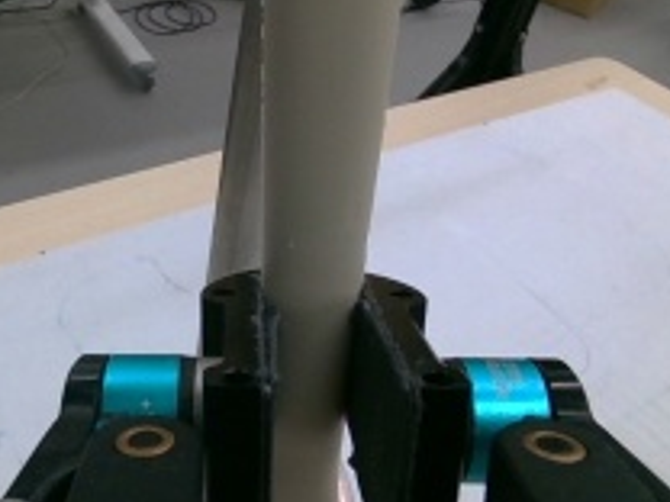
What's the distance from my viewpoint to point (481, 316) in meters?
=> 0.454
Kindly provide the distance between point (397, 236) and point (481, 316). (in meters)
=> 0.083
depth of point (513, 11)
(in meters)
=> 1.539
